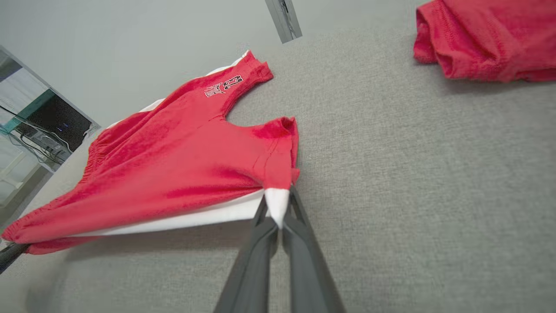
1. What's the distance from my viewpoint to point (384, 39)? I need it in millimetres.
~245 millimetres
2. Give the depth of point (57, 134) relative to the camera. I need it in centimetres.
~153.2 centimetres
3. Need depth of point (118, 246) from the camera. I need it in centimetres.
~21.0 centimetres
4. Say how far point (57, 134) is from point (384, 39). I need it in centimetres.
~218.3 centimetres
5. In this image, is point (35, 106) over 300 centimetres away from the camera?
No
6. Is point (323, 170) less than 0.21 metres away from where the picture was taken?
Yes
